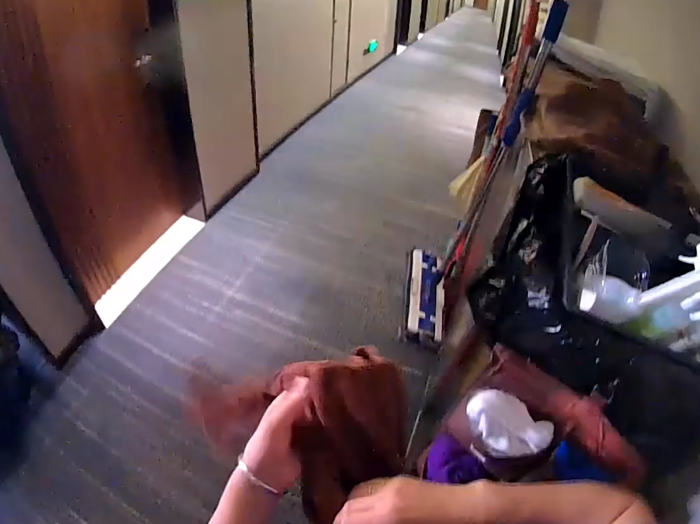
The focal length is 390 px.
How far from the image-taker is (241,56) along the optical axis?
1866 mm

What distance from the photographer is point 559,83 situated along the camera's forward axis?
0.70 m

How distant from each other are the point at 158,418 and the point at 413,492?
1276mm

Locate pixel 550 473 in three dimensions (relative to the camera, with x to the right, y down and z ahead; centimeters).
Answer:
(33.4, 32.3, 49.2)

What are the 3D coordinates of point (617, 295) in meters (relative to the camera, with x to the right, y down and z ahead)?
(0.339, 0.035, 0.402)

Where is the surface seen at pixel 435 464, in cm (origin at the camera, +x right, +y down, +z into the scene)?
(17.5, 37.9, 65.9)

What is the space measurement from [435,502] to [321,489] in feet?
0.37

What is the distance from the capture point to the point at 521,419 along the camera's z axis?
519 millimetres

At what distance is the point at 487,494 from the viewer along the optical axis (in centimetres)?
28.6

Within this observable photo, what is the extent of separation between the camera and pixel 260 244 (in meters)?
1.95

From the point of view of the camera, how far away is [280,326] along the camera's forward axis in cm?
162.1

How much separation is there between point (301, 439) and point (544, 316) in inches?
13.21

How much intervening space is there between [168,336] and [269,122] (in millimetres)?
1546

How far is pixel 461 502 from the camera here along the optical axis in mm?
276

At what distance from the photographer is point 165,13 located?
1.34 metres

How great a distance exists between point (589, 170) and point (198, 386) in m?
1.41

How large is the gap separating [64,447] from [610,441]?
1670mm

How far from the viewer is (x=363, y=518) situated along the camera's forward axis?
27.7 cm
